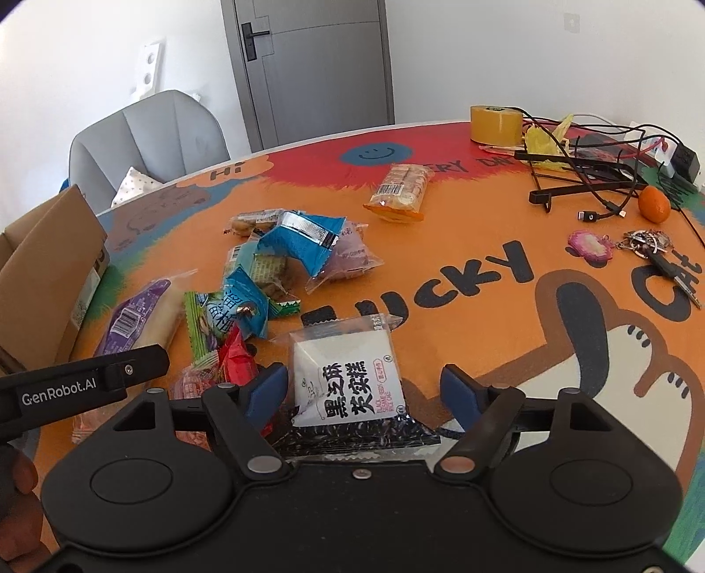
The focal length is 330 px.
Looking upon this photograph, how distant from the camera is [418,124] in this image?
51.6 centimetres

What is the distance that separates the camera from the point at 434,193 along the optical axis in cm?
31.2

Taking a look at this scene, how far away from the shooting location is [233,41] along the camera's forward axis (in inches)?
50.27

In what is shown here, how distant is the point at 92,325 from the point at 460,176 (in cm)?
40.2

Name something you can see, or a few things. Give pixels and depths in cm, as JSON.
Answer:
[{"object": "yellow tape roll", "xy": [496, 124], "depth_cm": 38.8}, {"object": "biscuit packet", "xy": [399, 190], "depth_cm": 26.9}]

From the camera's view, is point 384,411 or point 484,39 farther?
point 484,39

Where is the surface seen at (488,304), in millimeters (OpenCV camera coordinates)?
(80, 9, 198)

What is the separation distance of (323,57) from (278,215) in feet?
5.708

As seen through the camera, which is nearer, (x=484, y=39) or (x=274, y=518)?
(x=274, y=518)

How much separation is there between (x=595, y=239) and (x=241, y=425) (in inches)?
11.65

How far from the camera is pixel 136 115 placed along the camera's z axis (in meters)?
0.684

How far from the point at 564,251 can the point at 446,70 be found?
1.248 metres

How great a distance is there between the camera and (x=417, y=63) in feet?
4.253

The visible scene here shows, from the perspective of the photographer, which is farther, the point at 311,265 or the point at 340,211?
the point at 340,211

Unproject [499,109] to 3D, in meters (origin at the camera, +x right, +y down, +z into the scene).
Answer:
(0.208, -0.273, 0.412)

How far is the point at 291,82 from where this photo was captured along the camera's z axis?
153.8 cm

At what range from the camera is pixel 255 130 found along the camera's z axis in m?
1.661

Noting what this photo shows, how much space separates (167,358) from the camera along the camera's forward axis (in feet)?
0.535
